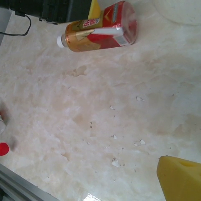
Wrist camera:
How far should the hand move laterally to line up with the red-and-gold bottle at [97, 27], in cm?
right 3.9 centimetres
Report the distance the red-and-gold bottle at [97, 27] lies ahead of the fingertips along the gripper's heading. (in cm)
26.1 centimetres
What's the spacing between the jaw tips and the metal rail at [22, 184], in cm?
37.2 centimetres
